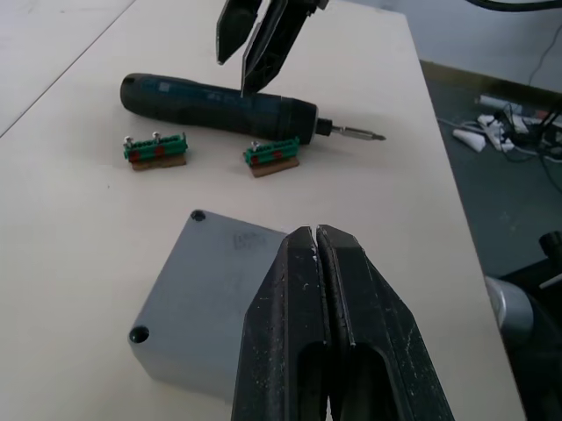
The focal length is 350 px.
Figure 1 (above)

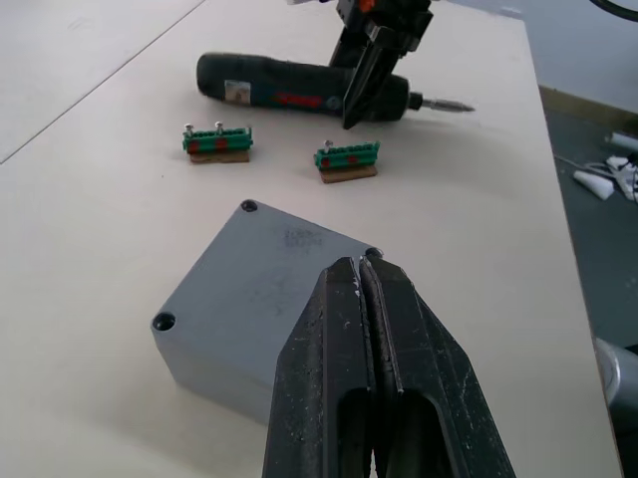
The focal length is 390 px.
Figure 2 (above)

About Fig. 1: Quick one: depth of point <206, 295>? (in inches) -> 5.8 inches
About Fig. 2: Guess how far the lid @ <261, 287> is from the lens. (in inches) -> 5.8 inches
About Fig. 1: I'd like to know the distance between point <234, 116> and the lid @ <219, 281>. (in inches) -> 6.5 inches
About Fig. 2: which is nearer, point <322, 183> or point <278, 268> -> point <278, 268>
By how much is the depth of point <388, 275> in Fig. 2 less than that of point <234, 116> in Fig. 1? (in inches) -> 7.8 inches
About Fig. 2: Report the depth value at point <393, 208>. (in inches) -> 10.2 inches
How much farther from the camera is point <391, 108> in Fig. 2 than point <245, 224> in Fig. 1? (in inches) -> 5.1 inches
